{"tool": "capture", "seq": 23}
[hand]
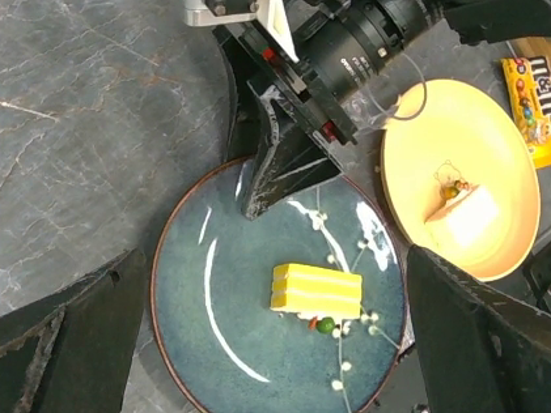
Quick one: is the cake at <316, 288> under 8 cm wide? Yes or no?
Yes
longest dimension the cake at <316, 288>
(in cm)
7.2 cm
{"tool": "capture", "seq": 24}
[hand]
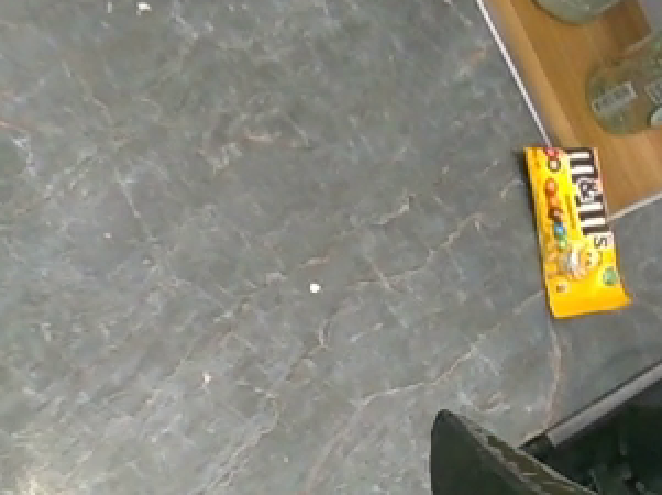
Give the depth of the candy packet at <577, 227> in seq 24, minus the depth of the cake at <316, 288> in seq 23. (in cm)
25.2 cm
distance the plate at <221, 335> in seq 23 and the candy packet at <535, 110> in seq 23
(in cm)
43.3 cm
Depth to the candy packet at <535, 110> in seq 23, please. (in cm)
57.2 cm
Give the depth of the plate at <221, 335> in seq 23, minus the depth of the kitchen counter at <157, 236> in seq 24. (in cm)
-13.0 cm
